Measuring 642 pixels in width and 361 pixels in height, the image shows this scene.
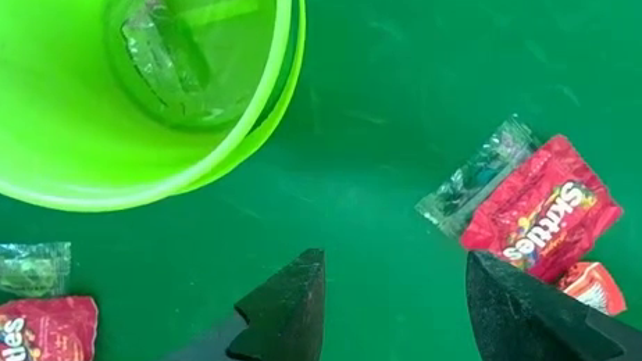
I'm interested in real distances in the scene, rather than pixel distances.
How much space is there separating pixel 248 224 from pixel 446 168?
0.125 meters

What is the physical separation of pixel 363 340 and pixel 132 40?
0.725 ft

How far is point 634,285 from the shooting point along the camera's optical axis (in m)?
0.262

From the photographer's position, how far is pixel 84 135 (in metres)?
0.218

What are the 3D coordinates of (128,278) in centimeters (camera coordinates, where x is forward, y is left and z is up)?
(29.7, 12.2, -6.3)

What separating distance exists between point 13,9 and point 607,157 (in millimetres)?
313

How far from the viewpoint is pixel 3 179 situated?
0.548 ft

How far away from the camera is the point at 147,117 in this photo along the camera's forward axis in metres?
0.272

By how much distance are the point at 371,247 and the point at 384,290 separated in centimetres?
3.0

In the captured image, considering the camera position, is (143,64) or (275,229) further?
(275,229)

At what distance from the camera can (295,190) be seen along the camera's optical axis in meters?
0.276

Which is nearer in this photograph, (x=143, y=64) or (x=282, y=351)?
(x=282, y=351)

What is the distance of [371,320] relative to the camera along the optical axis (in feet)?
0.932

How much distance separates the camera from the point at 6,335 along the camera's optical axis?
0.294 m

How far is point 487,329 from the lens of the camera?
0.088 m

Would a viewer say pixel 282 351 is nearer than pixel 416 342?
Yes

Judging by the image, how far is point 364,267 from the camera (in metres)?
0.279

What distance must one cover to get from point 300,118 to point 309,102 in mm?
11

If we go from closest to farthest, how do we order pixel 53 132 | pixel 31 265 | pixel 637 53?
1. pixel 53 132
2. pixel 637 53
3. pixel 31 265

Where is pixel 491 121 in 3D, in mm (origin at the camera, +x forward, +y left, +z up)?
(257, -100, 35)

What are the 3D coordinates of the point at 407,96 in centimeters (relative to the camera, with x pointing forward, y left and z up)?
(26.0, -5.1, 4.9)

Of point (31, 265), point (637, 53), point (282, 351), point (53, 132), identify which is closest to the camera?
point (282, 351)
